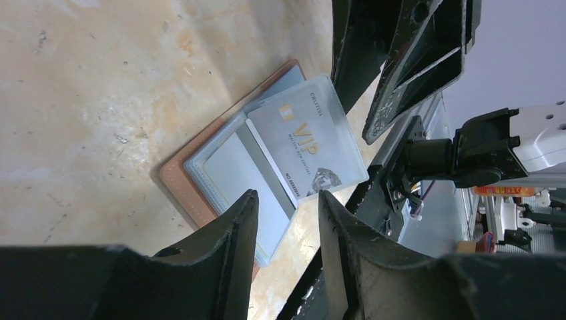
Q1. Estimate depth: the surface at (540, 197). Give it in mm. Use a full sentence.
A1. The surface at (540, 197) appears at a camera distance of 1147 mm.

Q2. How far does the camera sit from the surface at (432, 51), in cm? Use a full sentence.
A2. The surface at (432, 51) has a depth from the camera of 18.2 cm.

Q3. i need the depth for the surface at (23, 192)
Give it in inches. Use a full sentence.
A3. The surface at (23, 192) sits 4.6 in from the camera.

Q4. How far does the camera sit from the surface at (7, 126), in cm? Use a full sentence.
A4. The distance between the lens and the surface at (7, 126) is 11.4 cm.

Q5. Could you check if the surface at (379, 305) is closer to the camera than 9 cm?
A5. yes

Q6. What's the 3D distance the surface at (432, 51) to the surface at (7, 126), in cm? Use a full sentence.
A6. The straight-line distance between the surface at (432, 51) and the surface at (7, 126) is 22.2 cm.

